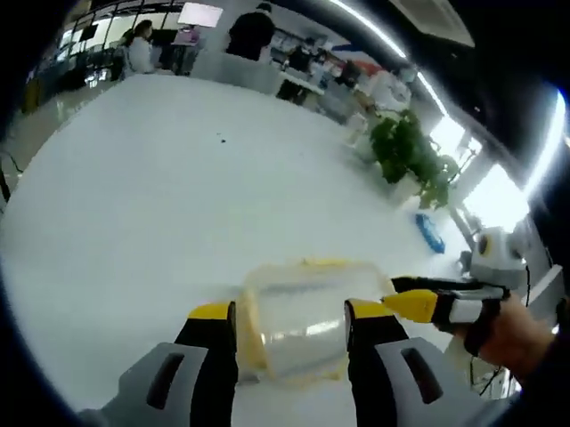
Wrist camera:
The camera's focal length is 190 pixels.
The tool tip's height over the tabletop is 9 centimeters.
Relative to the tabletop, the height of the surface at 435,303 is 14 centimeters.
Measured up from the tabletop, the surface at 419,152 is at 20 centimeters.
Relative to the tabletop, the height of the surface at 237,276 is 0 centimeters.
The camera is 21 centimeters above the tabletop.
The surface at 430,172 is 18 centimeters above the tabletop.
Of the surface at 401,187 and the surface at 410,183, the surface at 401,187 is lower.
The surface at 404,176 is 10 centimeters above the tabletop.
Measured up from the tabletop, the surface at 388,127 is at 19 centimeters.
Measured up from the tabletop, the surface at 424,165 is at 18 centimeters.
